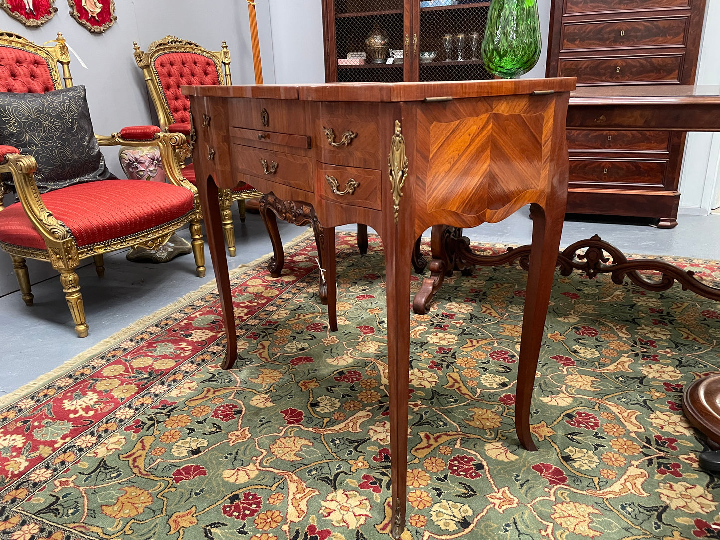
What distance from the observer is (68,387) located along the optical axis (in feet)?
6.23

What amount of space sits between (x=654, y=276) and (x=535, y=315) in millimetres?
1821

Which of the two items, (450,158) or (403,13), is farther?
(403,13)

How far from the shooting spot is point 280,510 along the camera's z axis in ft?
4.32

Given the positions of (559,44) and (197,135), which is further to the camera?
(559,44)

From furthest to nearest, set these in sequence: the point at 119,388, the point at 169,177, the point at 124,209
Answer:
1. the point at 169,177
2. the point at 124,209
3. the point at 119,388

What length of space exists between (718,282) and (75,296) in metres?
3.12

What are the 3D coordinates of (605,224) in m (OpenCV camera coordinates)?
(1.82, -0.34, 3.82)

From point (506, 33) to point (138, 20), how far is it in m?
2.96

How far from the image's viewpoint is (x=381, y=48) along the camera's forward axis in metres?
4.40

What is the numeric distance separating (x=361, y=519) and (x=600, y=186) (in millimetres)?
3267

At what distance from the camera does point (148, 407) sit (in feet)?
5.82

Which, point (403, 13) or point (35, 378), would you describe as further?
point (403, 13)

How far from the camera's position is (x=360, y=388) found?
184 centimetres

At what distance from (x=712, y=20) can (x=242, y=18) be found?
366 cm

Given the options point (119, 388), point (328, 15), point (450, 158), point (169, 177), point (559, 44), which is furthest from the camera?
point (328, 15)

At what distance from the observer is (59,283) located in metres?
2.99

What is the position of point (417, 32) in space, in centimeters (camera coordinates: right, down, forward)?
(47, -196, 424)

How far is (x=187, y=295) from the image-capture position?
8.98 ft

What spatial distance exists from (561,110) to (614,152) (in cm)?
278

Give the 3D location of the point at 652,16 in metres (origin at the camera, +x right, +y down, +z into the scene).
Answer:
(1.90, -1.65, 3.35)

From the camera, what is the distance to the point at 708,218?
387 centimetres

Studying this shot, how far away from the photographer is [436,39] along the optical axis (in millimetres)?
4281
